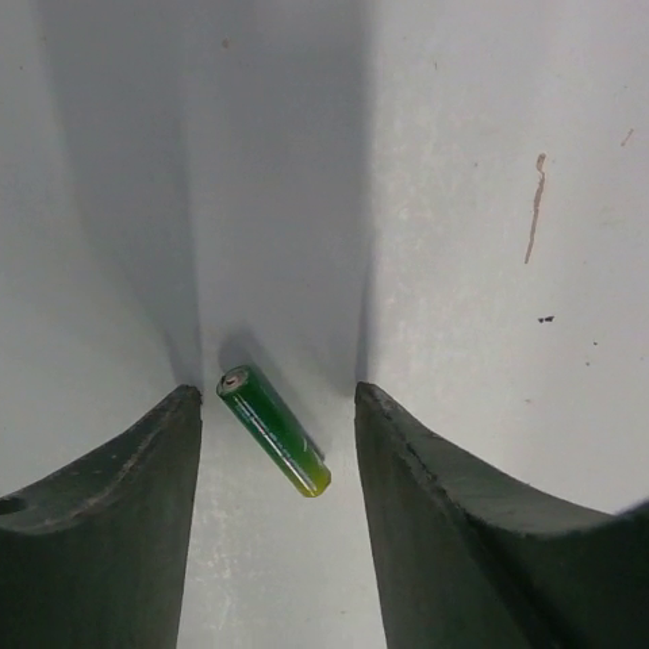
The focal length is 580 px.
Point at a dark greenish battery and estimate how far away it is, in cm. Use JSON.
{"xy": [244, 391], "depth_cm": 14.2}
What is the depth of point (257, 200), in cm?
12.6
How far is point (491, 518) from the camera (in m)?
0.06
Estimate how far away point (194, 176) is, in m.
0.12
